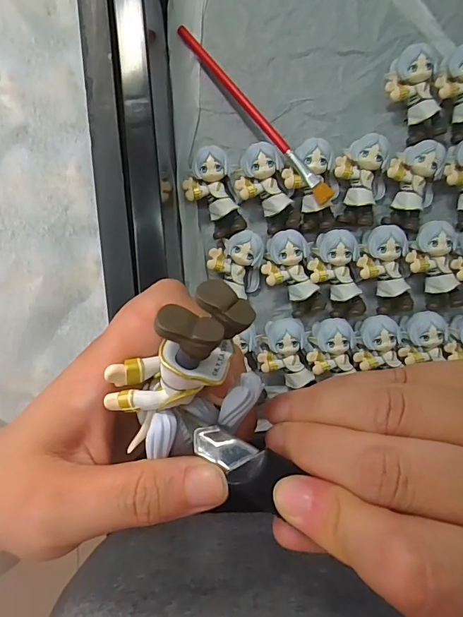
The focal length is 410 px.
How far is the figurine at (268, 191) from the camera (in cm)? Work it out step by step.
Endpoints: (250, 145), (278, 232)
Physical size ≈ 6.6 cm
Size in the image = √((278 - 250)² + (232 - 145)²) = 91 px
Depth = focal length × physical size / size in the image = 410 × 6.6 / 91 = 29.7 cm
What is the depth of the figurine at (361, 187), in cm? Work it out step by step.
Endpoints: (368, 133), (357, 227)
Physical size ≈ 6.8 cm
Size in the image = √((368 - 357)² + (227 - 133)²) = 95 px
Depth = focal length × physical size / size in the image = 410 × 6.8 / 95 = 29.3 cm
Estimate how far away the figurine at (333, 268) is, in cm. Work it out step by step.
Endpoints: (335, 229), (346, 319)
Physical size ≈ 6.6 cm
Size in the image = √((346 - 335)² + (319 - 229)²) = 91 px
Depth = focal length × physical size / size in the image = 410 × 6.6 / 91 = 29.7 cm
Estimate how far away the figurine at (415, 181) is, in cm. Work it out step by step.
Endpoints: (435, 140), (403, 230)
Physical size ≈ 6.8 cm
Size in the image = √((435 - 403)² + (230 - 140)²) = 96 px
Depth = focal length × physical size / size in the image = 410 × 6.8 / 96 = 29.0 cm
